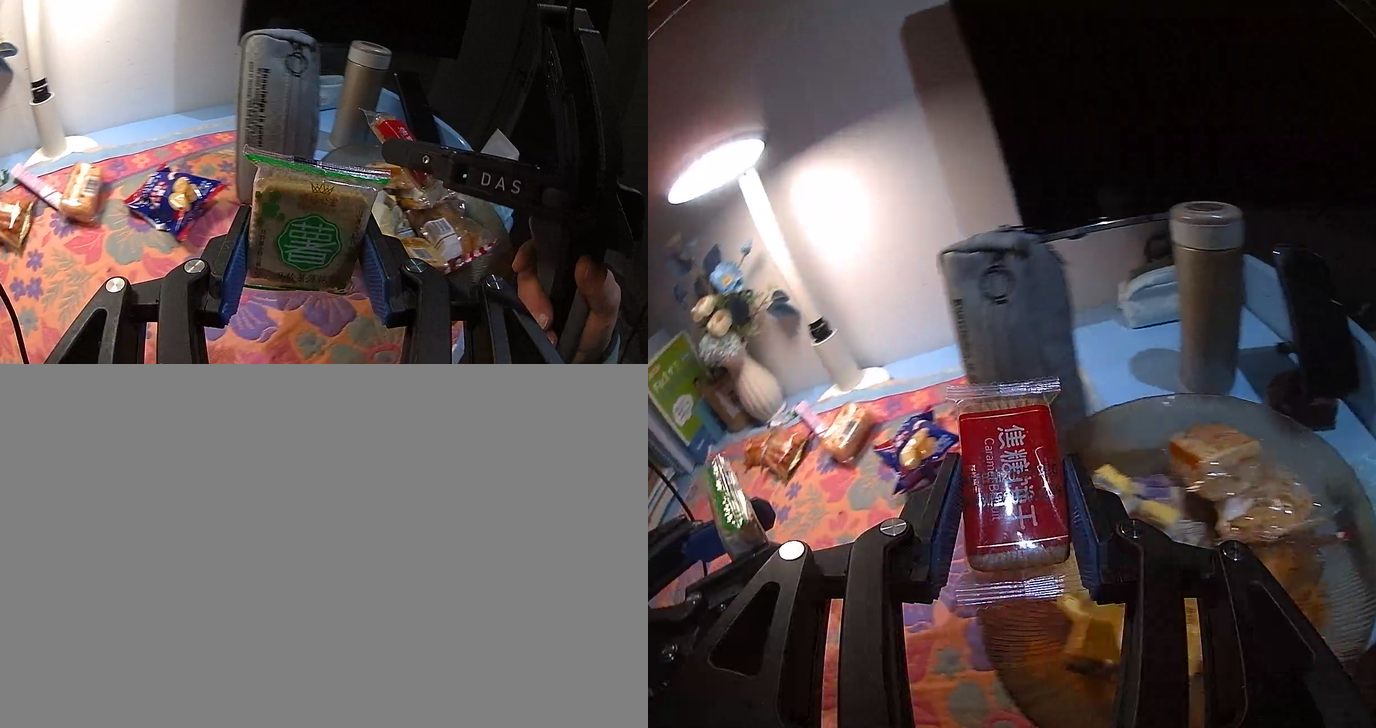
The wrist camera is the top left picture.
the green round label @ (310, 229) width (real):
23mm
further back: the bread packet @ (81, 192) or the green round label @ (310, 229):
the bread packet
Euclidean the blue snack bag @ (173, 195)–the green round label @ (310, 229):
239mm
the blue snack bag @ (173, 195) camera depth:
282mm
